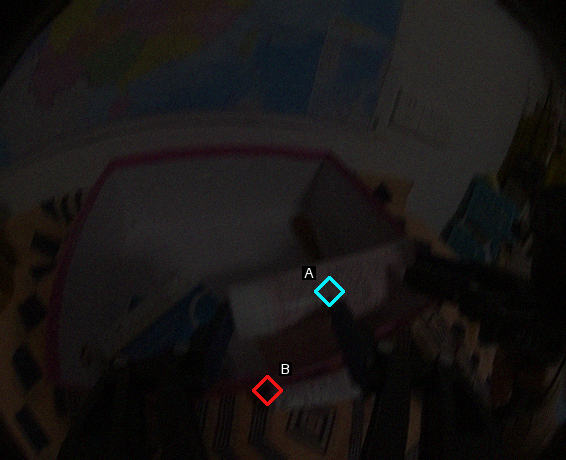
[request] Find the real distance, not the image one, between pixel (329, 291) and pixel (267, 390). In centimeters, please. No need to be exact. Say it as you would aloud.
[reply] eleven centimetres
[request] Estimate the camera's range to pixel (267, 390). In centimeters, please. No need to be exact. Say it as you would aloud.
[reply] fifteen centimetres
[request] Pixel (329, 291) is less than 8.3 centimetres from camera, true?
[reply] nope
